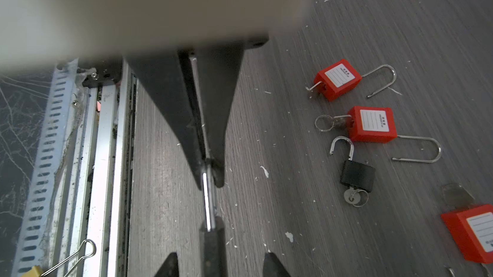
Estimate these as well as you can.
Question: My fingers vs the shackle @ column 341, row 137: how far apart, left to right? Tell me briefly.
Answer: Should be 0.158 m right.

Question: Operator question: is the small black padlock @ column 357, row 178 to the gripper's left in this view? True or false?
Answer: False

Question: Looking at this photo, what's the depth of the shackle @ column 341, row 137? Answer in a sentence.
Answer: I'd estimate 0.261 m.

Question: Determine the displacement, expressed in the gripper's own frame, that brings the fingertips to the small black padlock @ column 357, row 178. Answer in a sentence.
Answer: Move 0.160 m right, 0.047 m down and 0.130 m forward.

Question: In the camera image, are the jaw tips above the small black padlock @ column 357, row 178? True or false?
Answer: False.

